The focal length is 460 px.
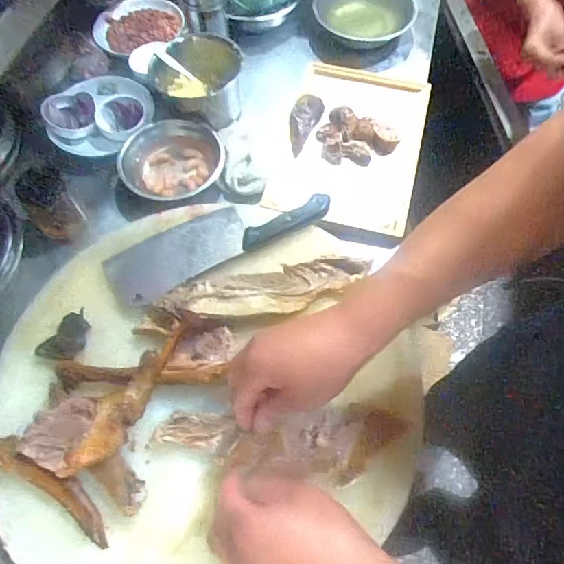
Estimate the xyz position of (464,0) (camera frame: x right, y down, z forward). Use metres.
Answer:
(0.369, -0.568, 0.926)

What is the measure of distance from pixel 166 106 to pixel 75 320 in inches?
15.74

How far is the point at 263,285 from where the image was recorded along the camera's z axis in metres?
0.533

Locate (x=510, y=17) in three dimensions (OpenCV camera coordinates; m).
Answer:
(0.483, -0.560, 0.971)

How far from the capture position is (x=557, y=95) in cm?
115.9

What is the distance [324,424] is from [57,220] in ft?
1.657

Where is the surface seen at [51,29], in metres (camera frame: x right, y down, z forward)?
(-0.407, -0.447, 0.812)

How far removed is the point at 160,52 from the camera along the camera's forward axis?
794 mm

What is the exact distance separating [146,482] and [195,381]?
0.356ft

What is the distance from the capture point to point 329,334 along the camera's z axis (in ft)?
1.291

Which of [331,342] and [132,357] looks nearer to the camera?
[331,342]

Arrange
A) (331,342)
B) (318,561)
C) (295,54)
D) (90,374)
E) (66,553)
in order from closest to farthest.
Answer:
(318,561)
(331,342)
(66,553)
(90,374)
(295,54)

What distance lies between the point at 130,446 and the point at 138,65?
2.169 feet

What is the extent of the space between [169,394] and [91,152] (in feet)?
1.649

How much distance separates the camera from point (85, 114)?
794 mm

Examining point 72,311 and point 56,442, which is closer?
point 56,442

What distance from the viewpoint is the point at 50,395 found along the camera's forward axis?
0.488 meters

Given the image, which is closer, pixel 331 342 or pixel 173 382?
pixel 331 342

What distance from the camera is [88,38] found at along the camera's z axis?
866 millimetres

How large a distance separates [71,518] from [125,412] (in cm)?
11.4

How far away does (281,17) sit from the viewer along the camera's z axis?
0.875m

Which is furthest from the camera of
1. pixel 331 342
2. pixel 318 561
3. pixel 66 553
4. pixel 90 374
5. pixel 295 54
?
pixel 295 54

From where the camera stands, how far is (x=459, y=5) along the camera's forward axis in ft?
3.053
